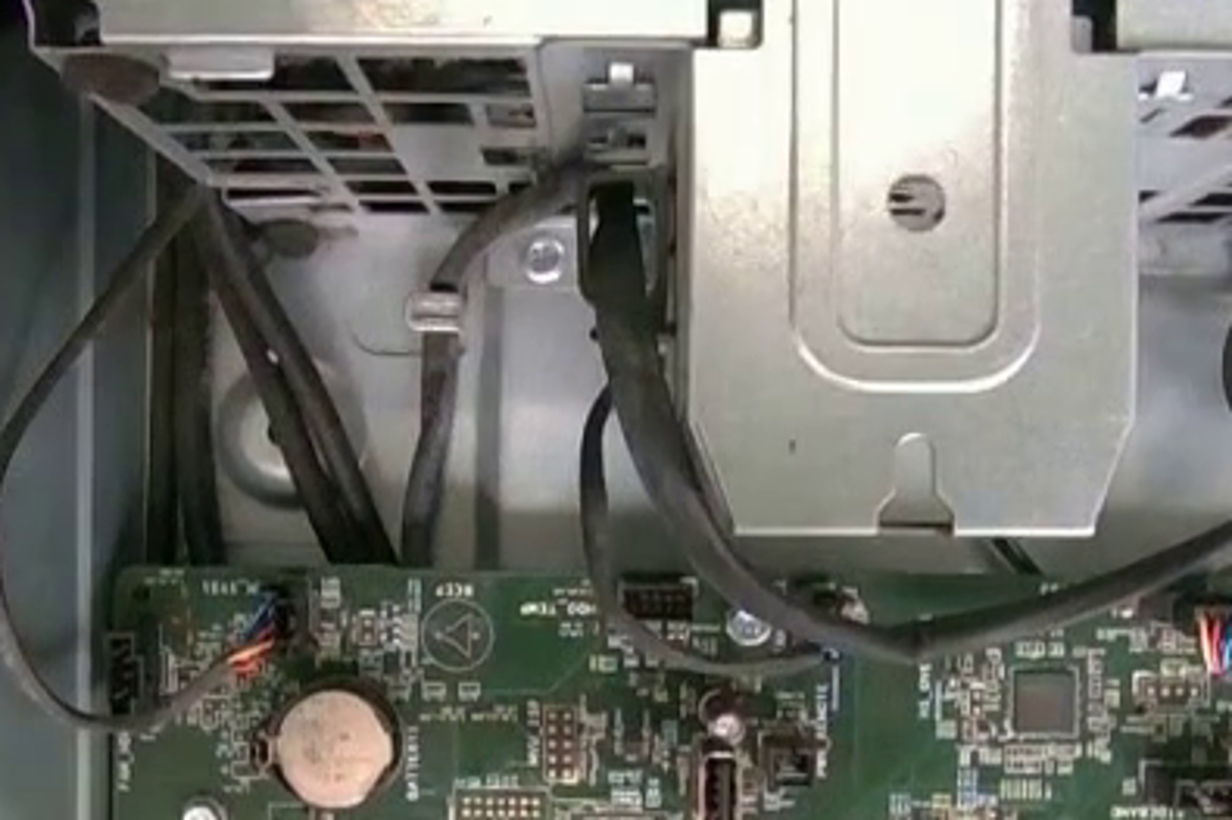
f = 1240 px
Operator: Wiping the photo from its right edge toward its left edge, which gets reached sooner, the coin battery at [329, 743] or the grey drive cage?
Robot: the grey drive cage
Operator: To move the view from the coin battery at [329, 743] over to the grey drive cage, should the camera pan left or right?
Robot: right
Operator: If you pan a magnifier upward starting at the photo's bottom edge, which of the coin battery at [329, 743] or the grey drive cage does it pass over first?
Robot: the coin battery
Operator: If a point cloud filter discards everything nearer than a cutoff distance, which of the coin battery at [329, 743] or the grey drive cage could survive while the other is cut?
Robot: the coin battery
